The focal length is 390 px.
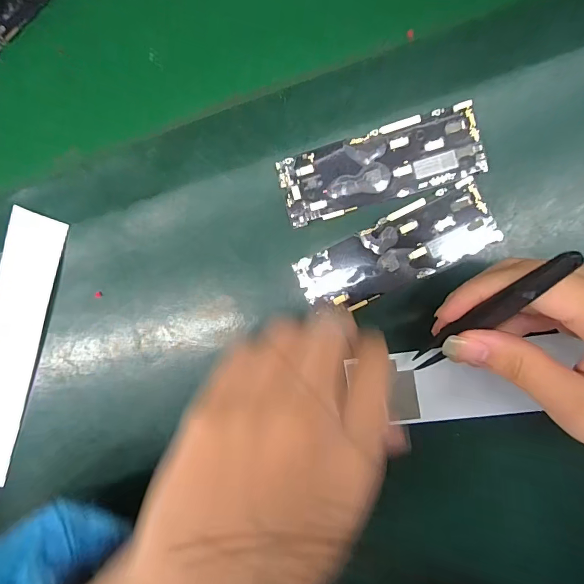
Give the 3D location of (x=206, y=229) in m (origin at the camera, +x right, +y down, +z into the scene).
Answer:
(-0.058, -0.044, 0.270)

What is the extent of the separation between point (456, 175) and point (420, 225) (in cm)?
3.7

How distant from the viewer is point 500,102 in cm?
22.6

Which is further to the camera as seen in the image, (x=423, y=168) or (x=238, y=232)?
(x=238, y=232)

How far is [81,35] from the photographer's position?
29.2cm

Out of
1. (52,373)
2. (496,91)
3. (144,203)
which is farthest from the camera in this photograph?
(52,373)

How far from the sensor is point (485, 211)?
232 mm

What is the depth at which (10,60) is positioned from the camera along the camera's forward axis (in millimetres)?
299

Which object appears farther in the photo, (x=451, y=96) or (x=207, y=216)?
(x=207, y=216)

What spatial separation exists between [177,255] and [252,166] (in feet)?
0.27

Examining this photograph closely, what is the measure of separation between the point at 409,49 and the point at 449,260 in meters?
0.13

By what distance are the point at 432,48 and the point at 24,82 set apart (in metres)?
0.30

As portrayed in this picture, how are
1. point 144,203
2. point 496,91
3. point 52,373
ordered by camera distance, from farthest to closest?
point 52,373 → point 144,203 → point 496,91

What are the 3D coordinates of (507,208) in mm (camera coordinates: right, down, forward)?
(131, -51, 231)

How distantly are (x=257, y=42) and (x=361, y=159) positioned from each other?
4.81 inches

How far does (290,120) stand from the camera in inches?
9.78

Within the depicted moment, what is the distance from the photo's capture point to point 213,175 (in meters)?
0.27

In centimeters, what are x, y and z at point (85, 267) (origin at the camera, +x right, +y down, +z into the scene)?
(-15.1, -1.9, 29.2)

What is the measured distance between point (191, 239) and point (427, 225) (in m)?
0.16

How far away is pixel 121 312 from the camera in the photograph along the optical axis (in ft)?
0.96

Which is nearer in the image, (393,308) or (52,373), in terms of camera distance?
(393,308)

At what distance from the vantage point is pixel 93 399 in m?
0.30

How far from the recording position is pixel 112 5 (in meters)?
0.28
